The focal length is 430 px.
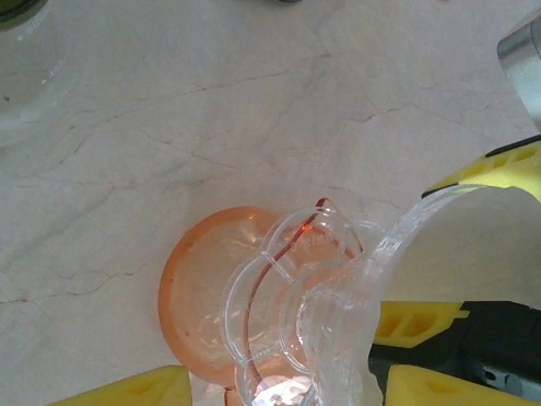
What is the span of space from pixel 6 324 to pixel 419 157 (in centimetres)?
29.5

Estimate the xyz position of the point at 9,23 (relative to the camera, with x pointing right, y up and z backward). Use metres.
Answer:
(-0.069, 0.047, -0.117)

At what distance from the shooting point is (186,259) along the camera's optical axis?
24.8 cm

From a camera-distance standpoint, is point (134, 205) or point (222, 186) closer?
point (134, 205)

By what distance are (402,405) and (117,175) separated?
19.5 cm

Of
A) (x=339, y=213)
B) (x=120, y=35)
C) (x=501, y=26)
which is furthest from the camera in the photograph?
(x=501, y=26)

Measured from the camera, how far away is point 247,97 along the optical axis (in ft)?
0.89

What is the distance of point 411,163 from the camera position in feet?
1.10

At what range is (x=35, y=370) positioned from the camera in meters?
0.21

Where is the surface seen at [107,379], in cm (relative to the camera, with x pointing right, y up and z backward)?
(-8.7, -9.4, -22.6)

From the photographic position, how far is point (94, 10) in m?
0.23

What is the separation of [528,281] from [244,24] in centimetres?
21.6

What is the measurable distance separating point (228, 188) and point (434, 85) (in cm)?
20.1

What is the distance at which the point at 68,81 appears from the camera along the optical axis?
0.738ft

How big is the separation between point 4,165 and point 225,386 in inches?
6.68

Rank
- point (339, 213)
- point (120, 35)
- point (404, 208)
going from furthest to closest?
1. point (404, 208)
2. point (339, 213)
3. point (120, 35)

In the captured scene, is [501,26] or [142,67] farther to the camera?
[501,26]

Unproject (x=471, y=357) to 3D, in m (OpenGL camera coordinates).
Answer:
(0.050, -0.038, -0.102)

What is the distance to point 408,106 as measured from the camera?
13.20 inches

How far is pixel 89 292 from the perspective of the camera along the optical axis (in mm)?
224

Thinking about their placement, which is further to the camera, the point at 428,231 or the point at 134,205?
the point at 134,205

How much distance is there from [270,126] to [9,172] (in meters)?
0.15

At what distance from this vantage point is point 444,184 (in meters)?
0.21
